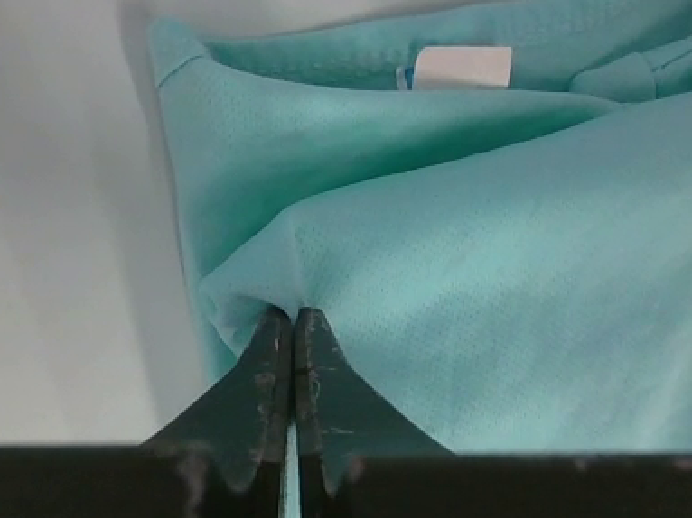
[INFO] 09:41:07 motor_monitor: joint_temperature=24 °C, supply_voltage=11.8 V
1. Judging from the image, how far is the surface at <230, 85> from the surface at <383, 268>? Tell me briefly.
Estimated: 2.2 inches.
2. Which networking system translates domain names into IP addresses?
The Domain Name System (DNS)
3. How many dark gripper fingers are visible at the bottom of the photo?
Two
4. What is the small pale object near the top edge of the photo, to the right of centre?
A fabric label
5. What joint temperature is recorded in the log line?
24 °C
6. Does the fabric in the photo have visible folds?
Yes, it does
